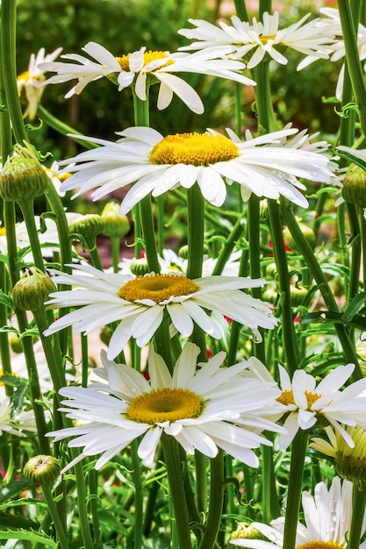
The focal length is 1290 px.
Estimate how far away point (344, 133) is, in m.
0.573
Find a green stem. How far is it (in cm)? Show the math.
Pixel: (283, 286)
Endpoints: (272, 200), (293, 370)
Apparent size = sqrt((293 - 272)**2 + (370 - 200)**2) = 171 px
Real size ~ 6.8 cm
Depth = focal length * real size / apparent size = 1290 * 6.8 / 171 = 51.3 cm
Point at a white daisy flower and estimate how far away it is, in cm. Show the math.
Pixel: (197, 167)
Endpoints: (60, 164), (331, 164)
Apparent size = 331 - 60 = 271 px
Real size ~ 8.9 cm
Depth = focal length * real size / apparent size = 1290 * 8.9 / 271 = 42.4 cm
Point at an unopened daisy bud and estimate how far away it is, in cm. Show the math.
Pixel: (32, 290)
Endpoints: (17, 308), (46, 274)
Apparent size = sqrt((46 - 17)**2 + (308 - 274)**2) = 45 px
Real size ~ 1.5 cm
Depth = focal length * real size / apparent size = 1290 * 1.5 / 45 = 43.0 cm
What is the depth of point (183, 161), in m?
0.423
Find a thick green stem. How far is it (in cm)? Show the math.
Pixel: (321, 286)
Endpoints: (283, 202), (362, 377)
Apparent size = sqrt((362 - 283)**2 + (377 - 202)**2) = 192 px
Real size ~ 7.5 cm
Depth = focal length * real size / apparent size = 1290 * 7.5 / 192 = 50.4 cm
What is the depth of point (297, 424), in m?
0.404
